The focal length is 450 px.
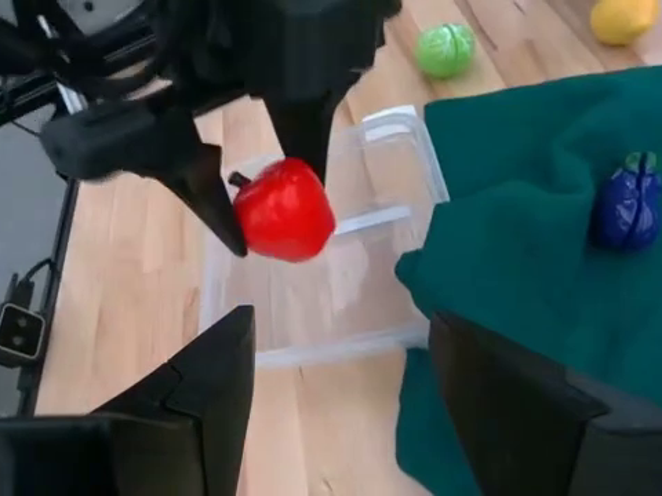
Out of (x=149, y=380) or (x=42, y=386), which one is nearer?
(x=149, y=380)

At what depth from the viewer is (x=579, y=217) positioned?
0.272m

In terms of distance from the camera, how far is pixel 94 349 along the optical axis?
1.266 ft

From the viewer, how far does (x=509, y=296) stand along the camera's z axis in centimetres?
23.1

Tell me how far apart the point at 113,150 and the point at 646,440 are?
0.173 meters

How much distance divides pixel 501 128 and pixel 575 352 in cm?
19.0

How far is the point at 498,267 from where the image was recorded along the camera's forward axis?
229 mm

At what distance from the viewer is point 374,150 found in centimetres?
41.0

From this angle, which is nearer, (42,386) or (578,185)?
(578,185)

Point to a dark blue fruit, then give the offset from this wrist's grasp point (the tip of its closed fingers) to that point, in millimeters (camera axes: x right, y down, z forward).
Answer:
[628, 204], offset (177, -46, 175)

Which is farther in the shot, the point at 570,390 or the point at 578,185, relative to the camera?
the point at 578,185

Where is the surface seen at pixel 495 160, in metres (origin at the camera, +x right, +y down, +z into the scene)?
(0.129, -0.069, 0.365)

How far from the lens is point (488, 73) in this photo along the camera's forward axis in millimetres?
419

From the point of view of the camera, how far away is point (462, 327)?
9.7cm

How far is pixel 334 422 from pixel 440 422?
0.069 metres

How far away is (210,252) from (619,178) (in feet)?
1.038

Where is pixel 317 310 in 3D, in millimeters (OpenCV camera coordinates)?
(-11, 48, 344)

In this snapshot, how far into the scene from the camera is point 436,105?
0.413 m
